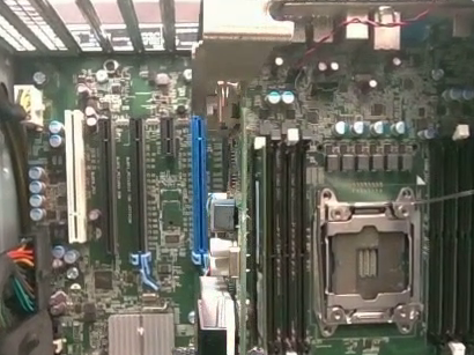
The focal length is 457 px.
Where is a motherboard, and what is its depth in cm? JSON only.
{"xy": [163, 172], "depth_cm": 30.9}
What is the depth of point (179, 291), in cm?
31.4
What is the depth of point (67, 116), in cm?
29.4
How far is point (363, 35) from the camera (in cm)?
28.0
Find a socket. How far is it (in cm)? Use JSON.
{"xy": [367, 257], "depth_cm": 31.5}
